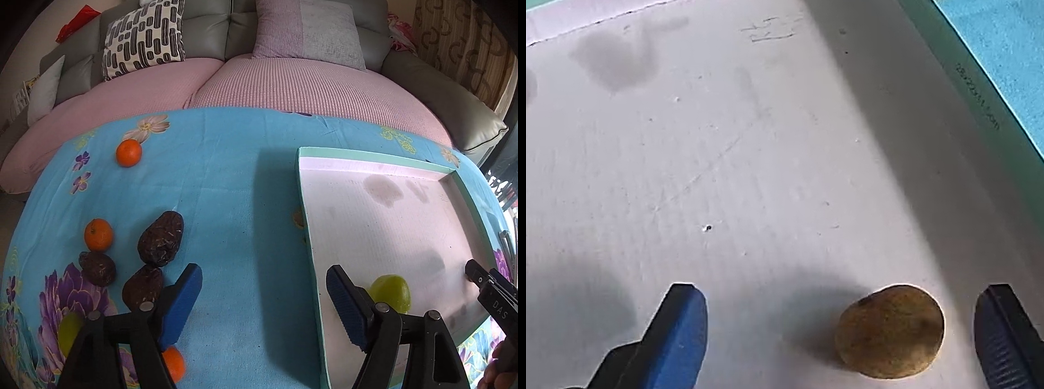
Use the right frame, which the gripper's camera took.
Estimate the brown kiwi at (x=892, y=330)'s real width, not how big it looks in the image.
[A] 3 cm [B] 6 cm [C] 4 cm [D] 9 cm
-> [A]
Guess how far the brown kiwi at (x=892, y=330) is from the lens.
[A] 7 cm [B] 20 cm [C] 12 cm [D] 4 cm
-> [C]
